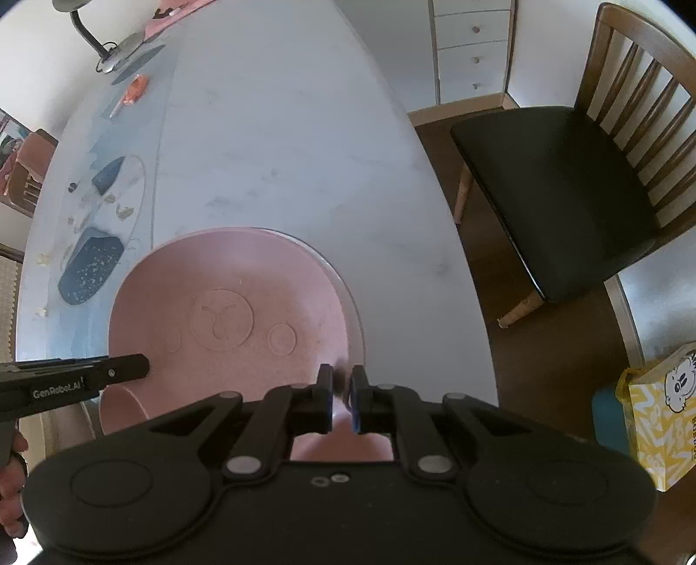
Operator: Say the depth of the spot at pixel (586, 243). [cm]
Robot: roughly 49.6 cm
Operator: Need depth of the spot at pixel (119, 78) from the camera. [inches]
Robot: roughly 21.8 in
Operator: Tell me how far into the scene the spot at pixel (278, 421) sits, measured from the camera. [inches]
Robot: roughly 3.0 in
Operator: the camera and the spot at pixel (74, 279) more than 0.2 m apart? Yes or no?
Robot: yes
